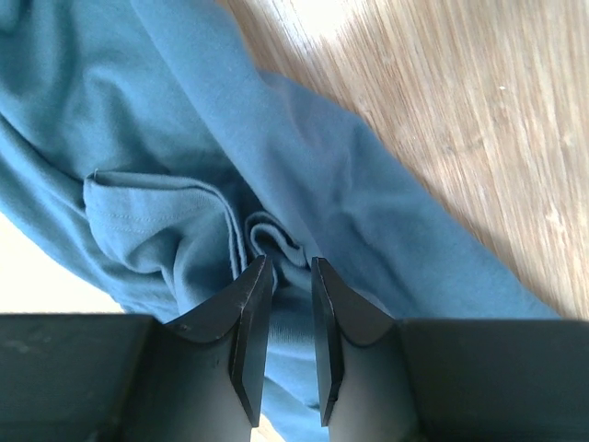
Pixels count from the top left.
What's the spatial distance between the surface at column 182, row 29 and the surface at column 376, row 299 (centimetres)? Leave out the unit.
15.6
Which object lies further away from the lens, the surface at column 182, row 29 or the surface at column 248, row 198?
surface at column 248, row 198
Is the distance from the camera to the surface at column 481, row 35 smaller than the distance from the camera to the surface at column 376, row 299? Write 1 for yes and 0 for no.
1
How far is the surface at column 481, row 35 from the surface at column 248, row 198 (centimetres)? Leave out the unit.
11.9
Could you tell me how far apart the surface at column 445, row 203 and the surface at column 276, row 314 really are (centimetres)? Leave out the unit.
9.9
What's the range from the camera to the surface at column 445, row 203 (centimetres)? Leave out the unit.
17.8
